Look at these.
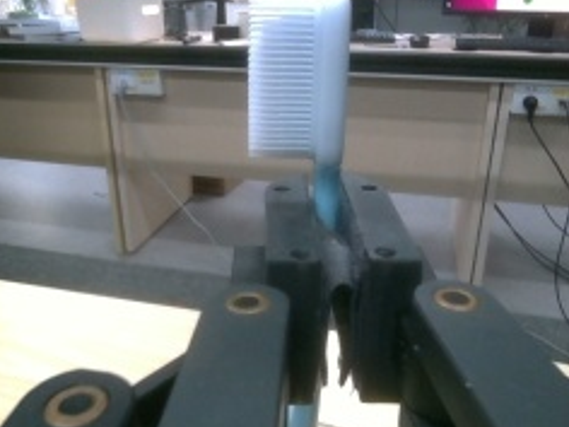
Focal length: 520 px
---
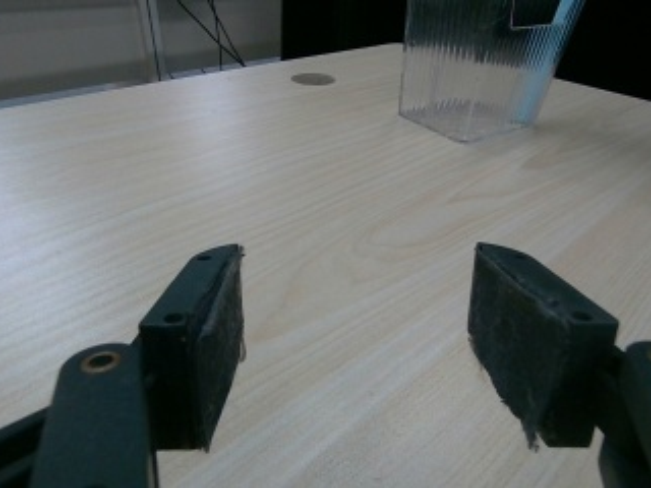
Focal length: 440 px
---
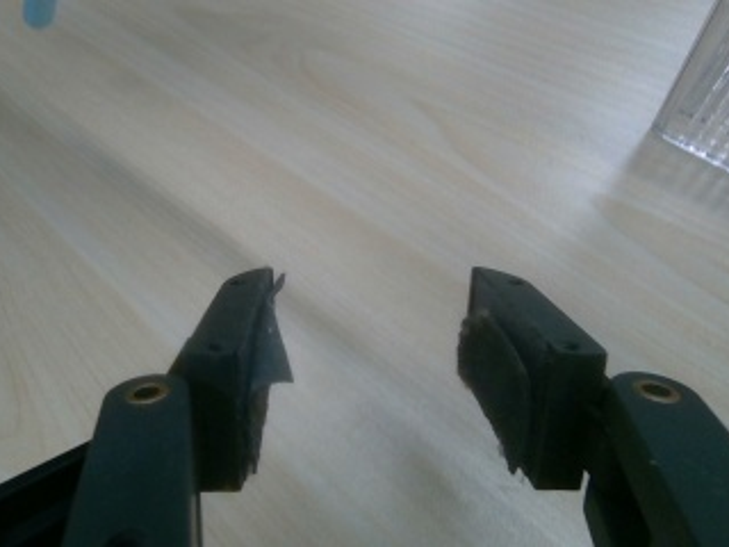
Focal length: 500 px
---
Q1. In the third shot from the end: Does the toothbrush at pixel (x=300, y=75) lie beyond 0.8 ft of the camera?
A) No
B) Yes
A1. A)

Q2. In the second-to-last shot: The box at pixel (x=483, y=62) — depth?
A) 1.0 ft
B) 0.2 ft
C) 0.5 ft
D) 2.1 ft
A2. A)

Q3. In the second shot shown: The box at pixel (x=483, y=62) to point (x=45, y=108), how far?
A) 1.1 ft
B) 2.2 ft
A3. A)

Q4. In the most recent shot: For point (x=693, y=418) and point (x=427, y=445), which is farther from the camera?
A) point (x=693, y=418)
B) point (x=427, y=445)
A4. B)

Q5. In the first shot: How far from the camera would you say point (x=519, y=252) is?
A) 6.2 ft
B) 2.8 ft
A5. A)

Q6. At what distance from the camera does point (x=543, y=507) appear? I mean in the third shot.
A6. 0.4 ft

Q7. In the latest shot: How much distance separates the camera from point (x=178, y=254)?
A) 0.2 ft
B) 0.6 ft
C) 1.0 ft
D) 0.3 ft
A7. B)

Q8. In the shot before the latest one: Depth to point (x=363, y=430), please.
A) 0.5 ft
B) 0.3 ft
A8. A)

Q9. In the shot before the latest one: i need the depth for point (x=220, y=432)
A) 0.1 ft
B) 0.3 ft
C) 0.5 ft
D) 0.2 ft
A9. C)

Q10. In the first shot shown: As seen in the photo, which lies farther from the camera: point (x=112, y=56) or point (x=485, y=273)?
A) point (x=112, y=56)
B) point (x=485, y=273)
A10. B)

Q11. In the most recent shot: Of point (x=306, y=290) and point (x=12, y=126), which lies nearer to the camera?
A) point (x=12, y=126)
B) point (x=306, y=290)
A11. B)

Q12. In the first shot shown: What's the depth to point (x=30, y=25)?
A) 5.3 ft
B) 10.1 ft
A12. A)

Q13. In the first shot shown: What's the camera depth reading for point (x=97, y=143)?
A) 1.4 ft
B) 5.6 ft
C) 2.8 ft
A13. B)

